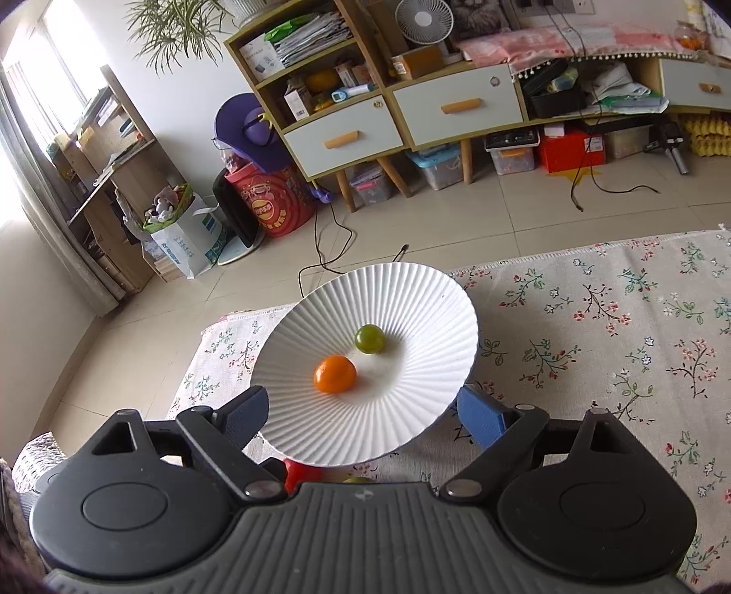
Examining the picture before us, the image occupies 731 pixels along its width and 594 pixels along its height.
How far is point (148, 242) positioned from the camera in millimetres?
1460

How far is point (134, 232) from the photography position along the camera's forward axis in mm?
1340

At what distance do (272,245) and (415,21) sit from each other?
97.8 centimetres

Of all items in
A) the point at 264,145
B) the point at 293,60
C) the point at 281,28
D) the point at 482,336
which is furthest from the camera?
the point at 264,145

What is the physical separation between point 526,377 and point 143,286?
2.15 metres

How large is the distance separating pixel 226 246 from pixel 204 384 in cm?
125.6

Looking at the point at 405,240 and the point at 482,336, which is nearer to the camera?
the point at 482,336

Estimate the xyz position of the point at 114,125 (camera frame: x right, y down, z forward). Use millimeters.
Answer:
(-1344, -1002, 1269)

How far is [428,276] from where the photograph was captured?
0.965ft

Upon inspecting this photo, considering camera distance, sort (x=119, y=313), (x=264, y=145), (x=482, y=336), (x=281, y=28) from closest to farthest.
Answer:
(x=482, y=336)
(x=281, y=28)
(x=264, y=145)
(x=119, y=313)

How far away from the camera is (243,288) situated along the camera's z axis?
1.19 meters

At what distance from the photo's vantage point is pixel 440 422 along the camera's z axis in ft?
0.78

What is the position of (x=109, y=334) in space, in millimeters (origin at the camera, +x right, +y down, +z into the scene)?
(-1507, 143, 1612)

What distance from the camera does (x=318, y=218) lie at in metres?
1.28

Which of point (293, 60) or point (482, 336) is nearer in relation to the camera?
point (482, 336)

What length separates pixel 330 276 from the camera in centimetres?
100.0

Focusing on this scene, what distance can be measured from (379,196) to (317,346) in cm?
93.2

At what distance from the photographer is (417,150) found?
103.8 centimetres

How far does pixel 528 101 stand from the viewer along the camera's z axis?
0.75 metres

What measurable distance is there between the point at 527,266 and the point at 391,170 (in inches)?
33.86

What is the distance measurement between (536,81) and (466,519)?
102.8 cm

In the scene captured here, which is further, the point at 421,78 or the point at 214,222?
the point at 214,222

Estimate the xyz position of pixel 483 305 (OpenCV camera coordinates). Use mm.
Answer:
(108, -4, 291)
